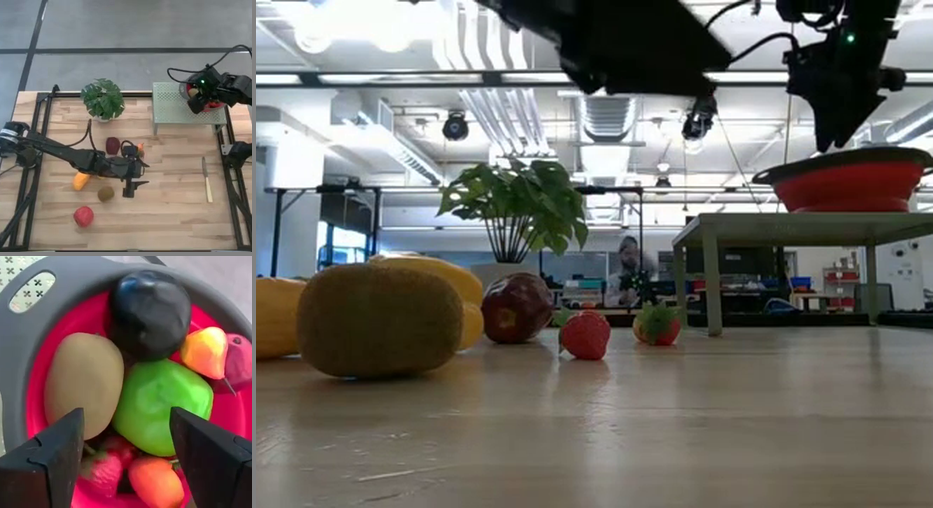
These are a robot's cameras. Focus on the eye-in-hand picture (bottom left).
Euclidean distance, fingertips → the brown fruit at (83,382)?

4.0cm.

